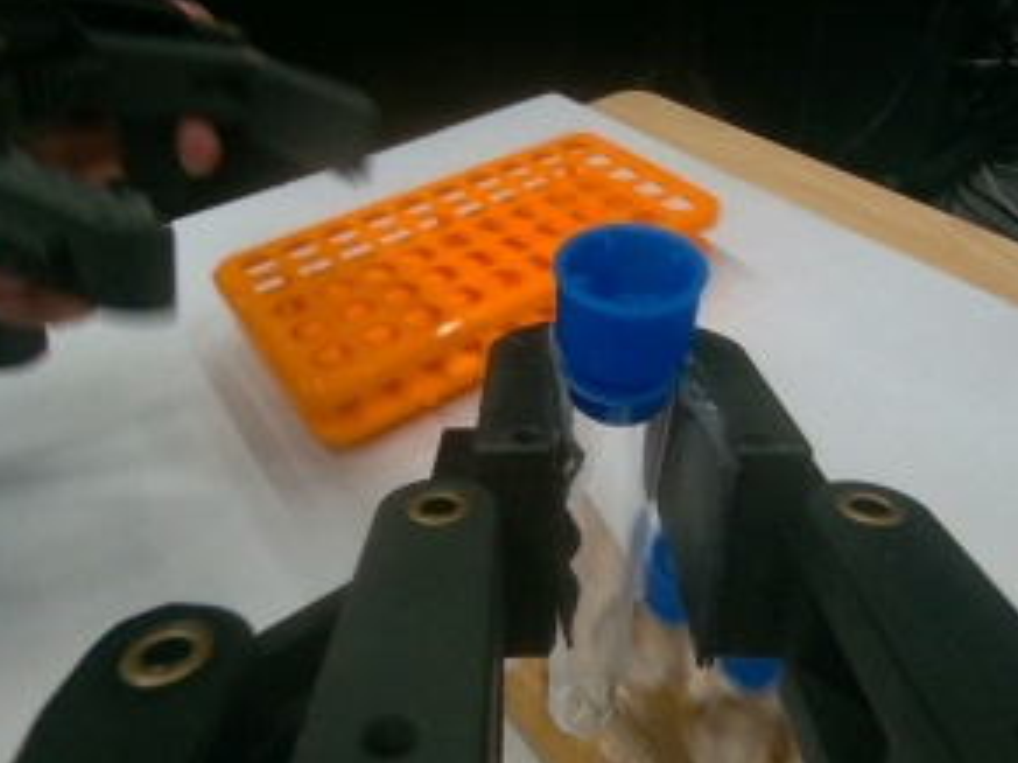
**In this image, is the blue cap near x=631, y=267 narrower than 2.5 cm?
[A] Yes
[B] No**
A

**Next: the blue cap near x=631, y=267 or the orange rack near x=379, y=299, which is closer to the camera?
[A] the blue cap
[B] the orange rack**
A

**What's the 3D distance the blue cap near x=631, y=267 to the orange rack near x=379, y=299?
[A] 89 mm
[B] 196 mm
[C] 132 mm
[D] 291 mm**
D

